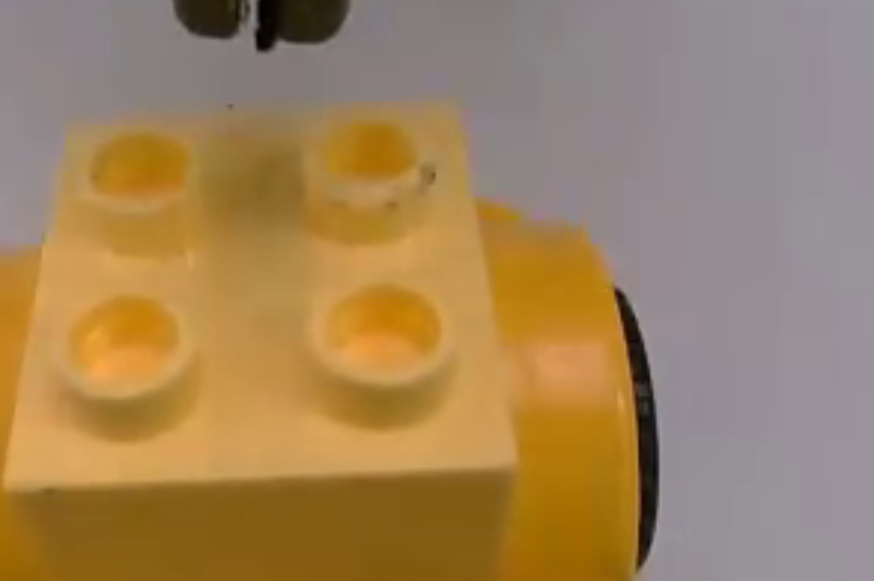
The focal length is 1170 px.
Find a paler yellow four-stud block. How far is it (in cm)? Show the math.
Pixel: (266, 552)
Edge pixels: (22, 372), (502, 361)
Apparent span = √((502 − 22)² + (372 − 361)²) = 480 px
True span ≈ 3.2 cm
Distance = focal length × true span ÷ apparent span = 1170 × 3.2 ÷ 480 = 7.8 cm
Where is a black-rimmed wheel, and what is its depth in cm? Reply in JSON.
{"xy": [633, 424], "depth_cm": 8.8}
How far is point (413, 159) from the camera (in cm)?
8.7
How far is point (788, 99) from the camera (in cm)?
14.9
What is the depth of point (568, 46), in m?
0.16
